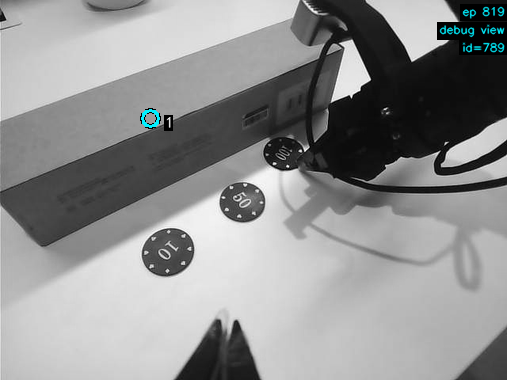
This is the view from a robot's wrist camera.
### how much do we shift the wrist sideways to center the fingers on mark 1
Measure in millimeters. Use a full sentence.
Lining my fingers up with mark 1 takes a sideways move of 72 millimeters to the left.

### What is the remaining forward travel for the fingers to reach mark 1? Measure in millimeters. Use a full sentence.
The remaining forward travel before the fingers are even with mark 1 is 189 millimeters.

